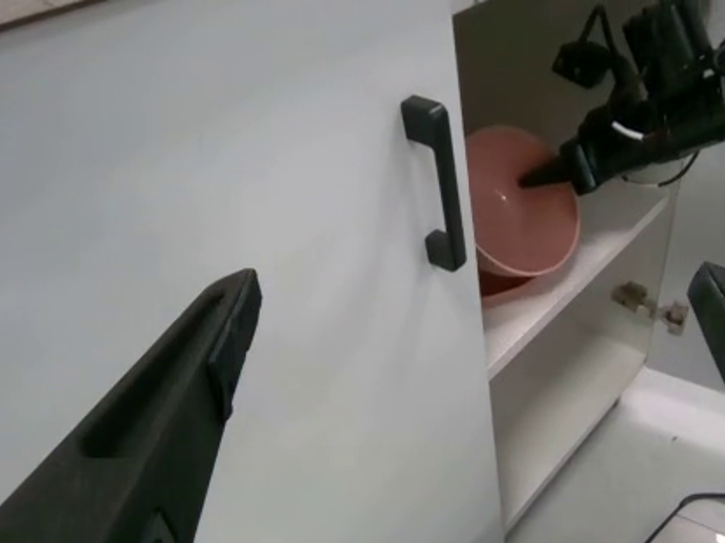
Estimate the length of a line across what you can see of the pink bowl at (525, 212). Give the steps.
Physical size ≈ 14.6 cm
Opposite edges: (516, 129), (532, 276)
Size in pixels = sqrt((532 - 516)^2 + (276 - 129)^2) = 148 px
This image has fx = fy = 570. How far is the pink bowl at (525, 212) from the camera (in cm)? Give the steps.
Depth = focal length * physical size / size in pixels = 570 * 14.6 / 148 = 56.2 cm
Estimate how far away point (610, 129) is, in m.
0.50
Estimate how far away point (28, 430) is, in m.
0.20
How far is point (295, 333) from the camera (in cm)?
28.1
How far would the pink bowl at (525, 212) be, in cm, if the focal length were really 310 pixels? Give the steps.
Depth = focal length * physical size / size in pixels = 310 * 14.6 / 148 = 30.6 cm
